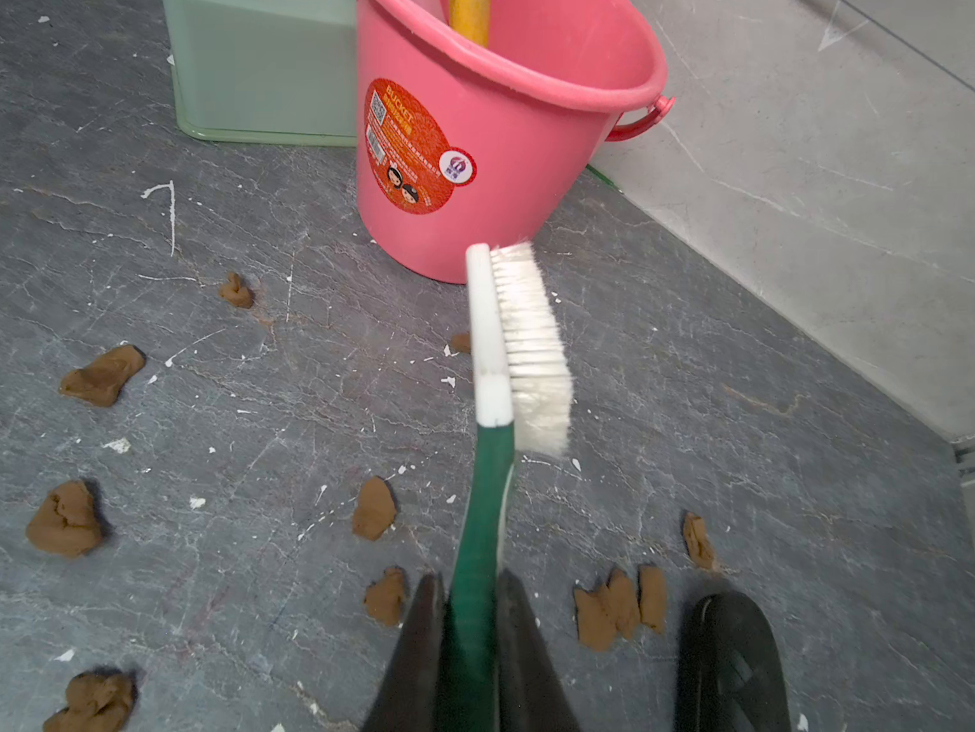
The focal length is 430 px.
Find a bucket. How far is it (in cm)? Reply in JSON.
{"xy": [517, 148], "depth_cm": 24.4}
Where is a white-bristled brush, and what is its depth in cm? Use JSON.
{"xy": [525, 338], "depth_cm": 13.3}
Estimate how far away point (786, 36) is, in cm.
40.6
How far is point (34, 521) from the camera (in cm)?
19.8
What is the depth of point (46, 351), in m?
0.242
